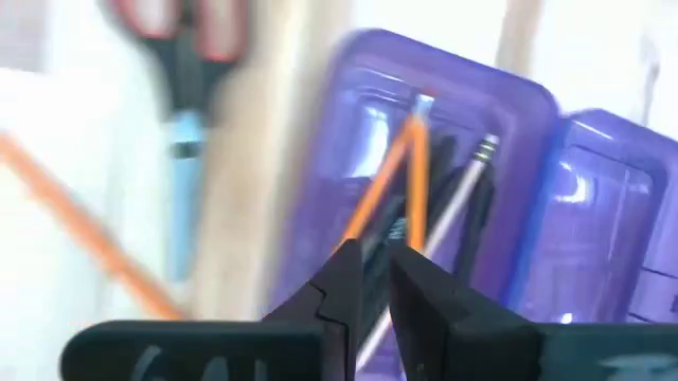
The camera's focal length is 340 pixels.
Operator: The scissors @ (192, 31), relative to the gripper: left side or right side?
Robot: left
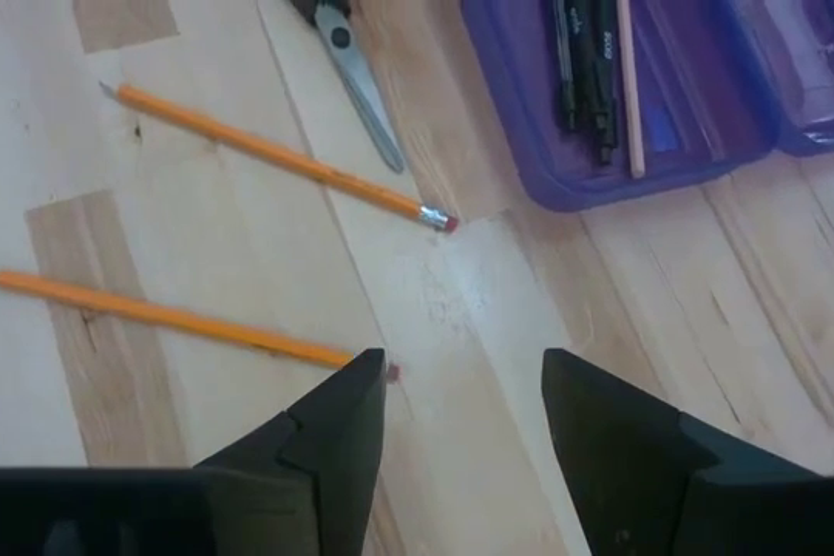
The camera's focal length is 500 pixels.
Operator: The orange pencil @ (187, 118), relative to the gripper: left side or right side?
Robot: left
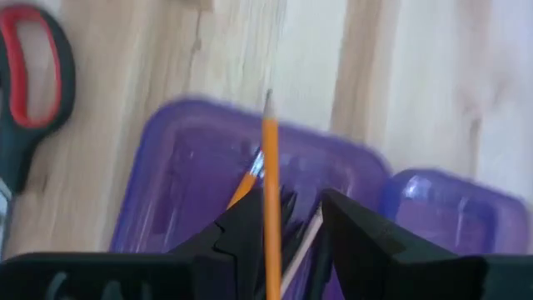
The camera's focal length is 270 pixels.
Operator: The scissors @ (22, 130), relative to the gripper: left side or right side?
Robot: left
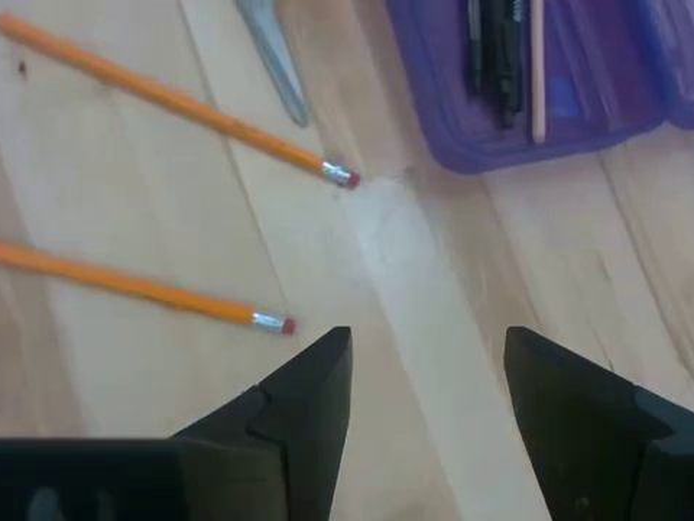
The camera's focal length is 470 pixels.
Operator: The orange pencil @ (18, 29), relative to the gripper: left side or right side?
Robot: left
